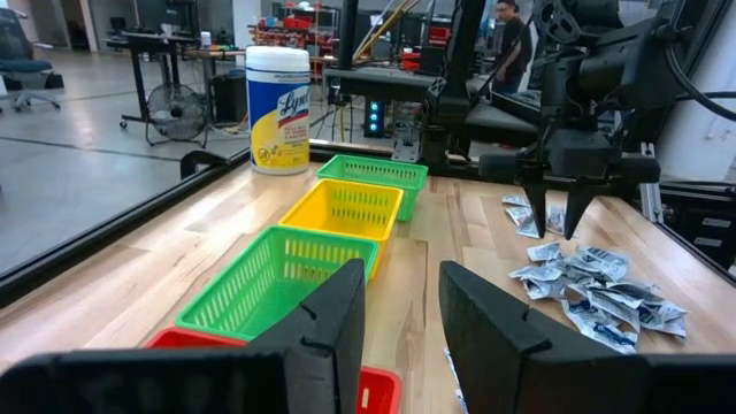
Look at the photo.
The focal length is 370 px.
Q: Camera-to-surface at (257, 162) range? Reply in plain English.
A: I'd estimate 0.68 m.
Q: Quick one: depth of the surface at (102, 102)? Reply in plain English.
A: It's roughly 3.89 m from the lens.
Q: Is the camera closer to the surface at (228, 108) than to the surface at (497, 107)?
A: no
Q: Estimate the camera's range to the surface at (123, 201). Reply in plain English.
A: It's roughly 2.05 m from the lens.
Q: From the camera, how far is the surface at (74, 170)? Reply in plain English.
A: That's 2.38 m.
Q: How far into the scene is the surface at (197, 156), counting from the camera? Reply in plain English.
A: The camera is 0.64 m from the surface at (197, 156).
